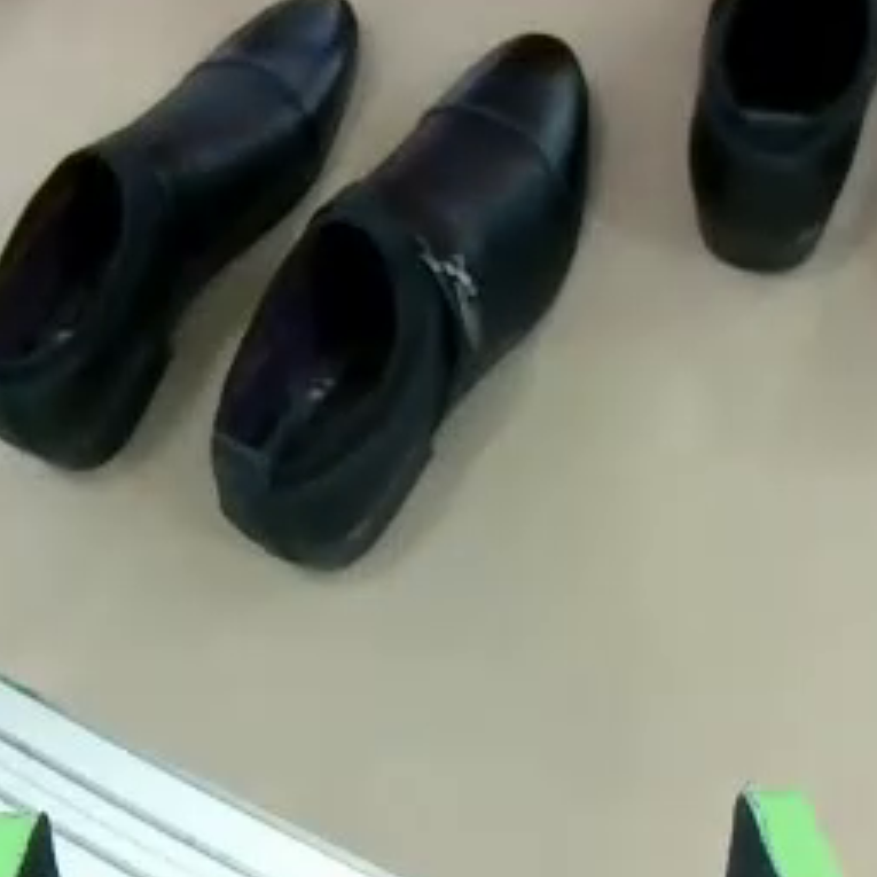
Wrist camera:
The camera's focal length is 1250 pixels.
Input: Is the shoes more than 4 centimeters in width? Reply YES or NO.
Output: YES.
Input: Looking at this photo, what's the depth of the shoes? In cm, please. Use a full sentence.
Output: As far as I can tell, the shoes are 47.3 centimeters from the camera.
